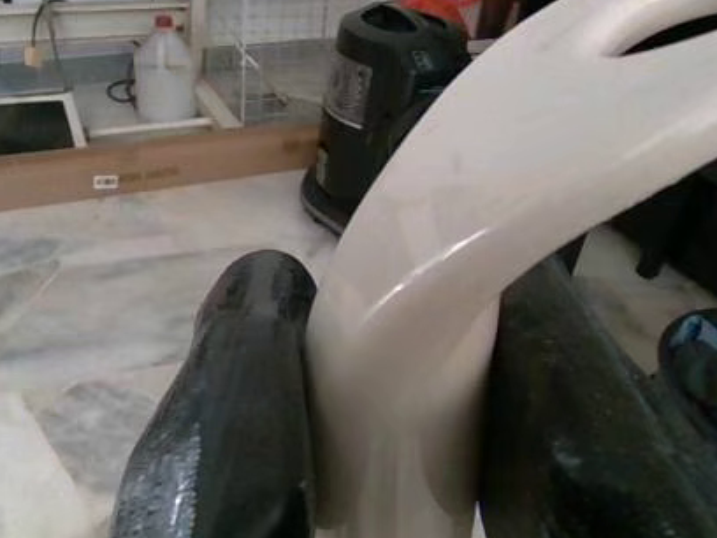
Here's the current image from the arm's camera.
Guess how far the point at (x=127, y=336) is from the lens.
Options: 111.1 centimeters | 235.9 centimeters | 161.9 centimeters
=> 111.1 centimeters
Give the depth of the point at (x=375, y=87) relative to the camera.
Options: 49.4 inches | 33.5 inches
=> 49.4 inches
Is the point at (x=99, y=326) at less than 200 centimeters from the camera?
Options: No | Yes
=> Yes
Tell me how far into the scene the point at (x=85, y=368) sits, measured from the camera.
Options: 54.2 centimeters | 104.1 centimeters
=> 104.1 centimeters
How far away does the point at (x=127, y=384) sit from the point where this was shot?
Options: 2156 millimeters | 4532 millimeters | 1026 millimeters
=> 1026 millimeters
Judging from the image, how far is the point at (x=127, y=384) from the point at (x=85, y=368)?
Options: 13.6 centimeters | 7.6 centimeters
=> 7.6 centimeters
